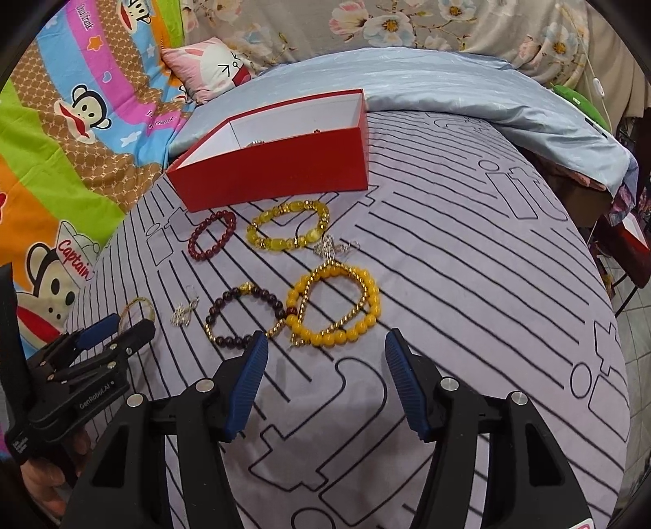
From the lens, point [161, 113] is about 56 cm away.
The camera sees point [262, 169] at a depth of 23 cm.
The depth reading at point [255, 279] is 20 cm.
